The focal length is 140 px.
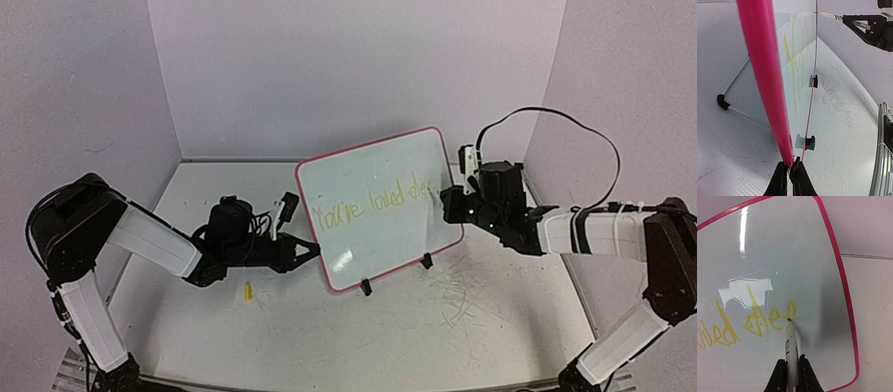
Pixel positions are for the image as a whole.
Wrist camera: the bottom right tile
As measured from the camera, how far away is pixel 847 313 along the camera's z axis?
5.86 inches

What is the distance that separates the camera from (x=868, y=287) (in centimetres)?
32.3

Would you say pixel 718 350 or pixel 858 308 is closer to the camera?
pixel 718 350

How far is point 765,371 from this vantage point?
0.540 feet

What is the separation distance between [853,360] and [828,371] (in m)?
0.039

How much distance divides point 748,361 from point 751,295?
0.287 ft

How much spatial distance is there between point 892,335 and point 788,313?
240 millimetres

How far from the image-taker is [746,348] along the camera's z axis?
155 millimetres

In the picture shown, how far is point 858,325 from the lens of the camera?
271mm

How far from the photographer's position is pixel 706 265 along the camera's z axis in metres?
0.130

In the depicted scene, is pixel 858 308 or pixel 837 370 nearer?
pixel 837 370

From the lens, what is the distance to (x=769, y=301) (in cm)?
14.2

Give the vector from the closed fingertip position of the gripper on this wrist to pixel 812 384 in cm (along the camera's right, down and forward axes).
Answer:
(0.8, -0.6, -3.3)

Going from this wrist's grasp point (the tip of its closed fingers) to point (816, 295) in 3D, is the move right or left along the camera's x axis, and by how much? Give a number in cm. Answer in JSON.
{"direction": "right", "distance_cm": 2.2}

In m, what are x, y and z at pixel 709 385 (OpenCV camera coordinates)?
(-0.141, 0.153, 0.170)

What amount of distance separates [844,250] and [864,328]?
10.69 inches

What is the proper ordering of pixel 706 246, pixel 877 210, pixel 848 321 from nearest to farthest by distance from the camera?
1. pixel 706 246
2. pixel 848 321
3. pixel 877 210

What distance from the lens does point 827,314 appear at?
14.8cm

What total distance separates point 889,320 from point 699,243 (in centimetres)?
35.8

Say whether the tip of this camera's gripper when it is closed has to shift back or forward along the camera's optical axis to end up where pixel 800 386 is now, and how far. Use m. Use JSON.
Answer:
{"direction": "back", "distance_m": 0.030}

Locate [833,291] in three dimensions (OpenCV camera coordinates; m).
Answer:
(0.040, -0.002, 0.142)

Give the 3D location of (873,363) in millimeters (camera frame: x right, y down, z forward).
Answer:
(151, 131, 216)

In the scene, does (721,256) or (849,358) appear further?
(849,358)

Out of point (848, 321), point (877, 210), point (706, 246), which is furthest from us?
point (877, 210)

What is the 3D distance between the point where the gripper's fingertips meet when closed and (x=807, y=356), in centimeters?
7.3

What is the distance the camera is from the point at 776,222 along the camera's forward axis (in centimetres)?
12.4

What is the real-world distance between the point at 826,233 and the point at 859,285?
0.810 ft
